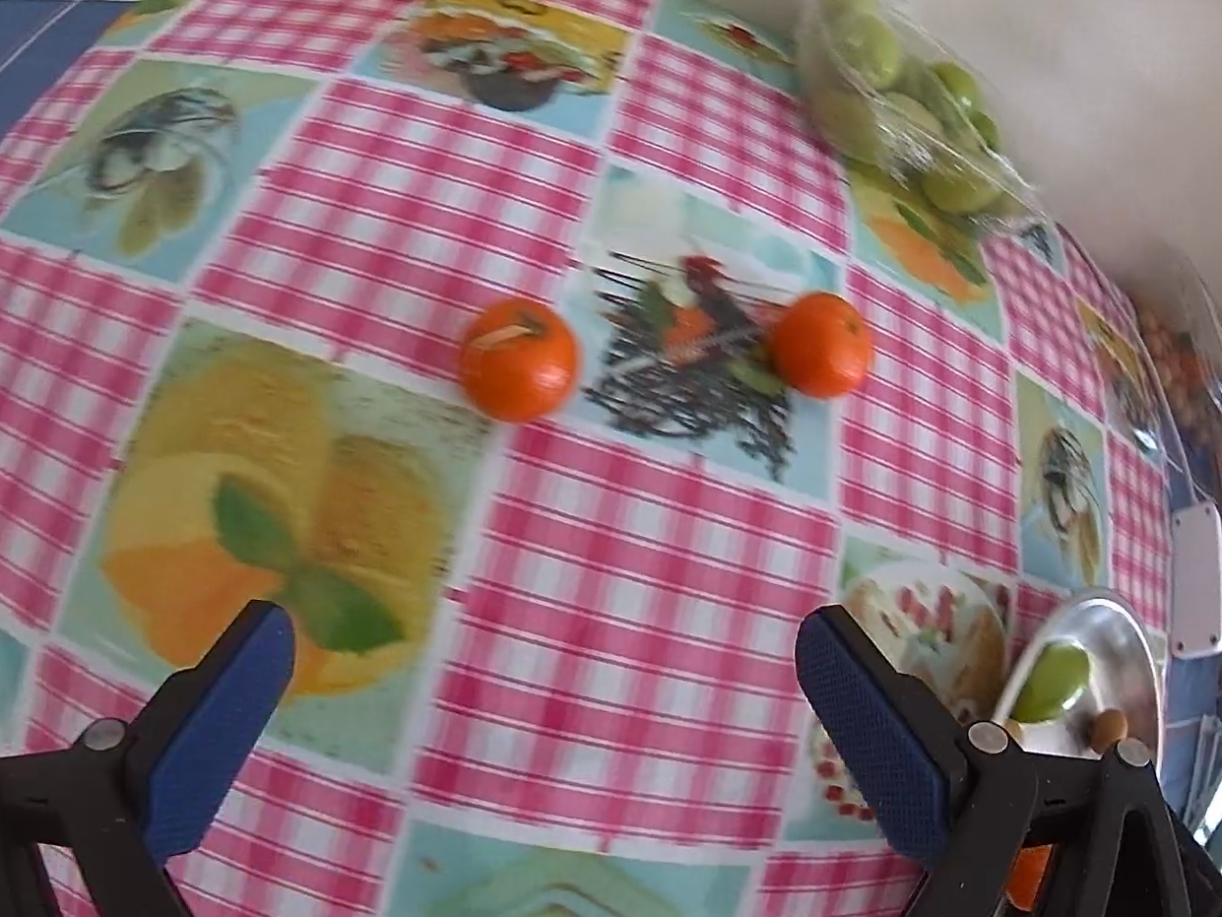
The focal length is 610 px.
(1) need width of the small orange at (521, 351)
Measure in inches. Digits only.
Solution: 1.3
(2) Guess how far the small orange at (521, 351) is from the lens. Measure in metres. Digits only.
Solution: 0.167
